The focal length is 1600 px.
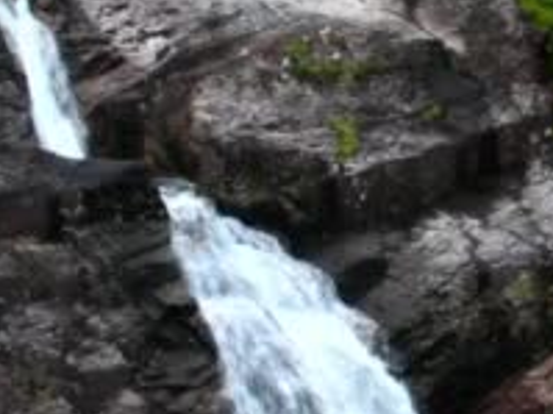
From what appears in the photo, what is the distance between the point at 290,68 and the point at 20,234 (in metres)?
5.36

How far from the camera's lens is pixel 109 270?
68.9 ft

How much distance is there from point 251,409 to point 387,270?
3.24 metres

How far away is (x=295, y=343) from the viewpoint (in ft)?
71.1

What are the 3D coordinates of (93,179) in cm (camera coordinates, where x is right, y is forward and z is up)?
(-239, 2128, 37)

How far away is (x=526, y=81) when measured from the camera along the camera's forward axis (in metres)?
25.4

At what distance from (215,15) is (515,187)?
5.41m

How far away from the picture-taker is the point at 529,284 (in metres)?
23.0

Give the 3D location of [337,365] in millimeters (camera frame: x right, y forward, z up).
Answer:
(831, 21706, -2137)

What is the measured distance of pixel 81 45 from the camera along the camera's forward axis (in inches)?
969

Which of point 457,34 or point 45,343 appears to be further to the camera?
point 457,34

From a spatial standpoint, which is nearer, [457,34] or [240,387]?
[240,387]

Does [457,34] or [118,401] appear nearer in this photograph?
[118,401]

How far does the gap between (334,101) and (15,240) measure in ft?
18.5

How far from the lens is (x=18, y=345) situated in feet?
66.3

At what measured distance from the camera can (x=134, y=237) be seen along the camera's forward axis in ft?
70.0

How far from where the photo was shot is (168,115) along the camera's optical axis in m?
23.8

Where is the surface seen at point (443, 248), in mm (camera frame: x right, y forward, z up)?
(2418, 23149, -607)

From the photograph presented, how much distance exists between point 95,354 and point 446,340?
5026mm

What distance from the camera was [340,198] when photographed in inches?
914

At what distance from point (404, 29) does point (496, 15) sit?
5.98 feet
